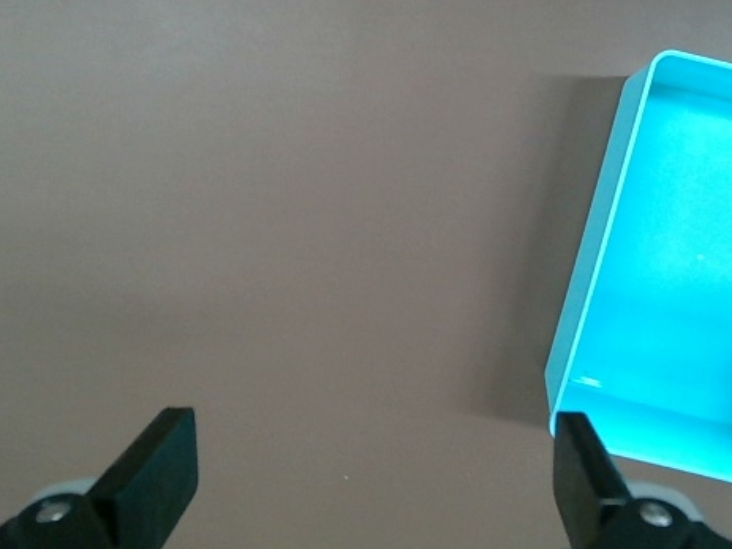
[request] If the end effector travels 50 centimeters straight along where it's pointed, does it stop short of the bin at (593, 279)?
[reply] Nope
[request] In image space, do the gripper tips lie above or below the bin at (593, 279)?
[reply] Below
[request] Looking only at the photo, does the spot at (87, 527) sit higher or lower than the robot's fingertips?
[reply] Lower
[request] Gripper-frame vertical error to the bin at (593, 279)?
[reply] Down 3.5 centimeters
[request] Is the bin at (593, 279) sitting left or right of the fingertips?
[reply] Right
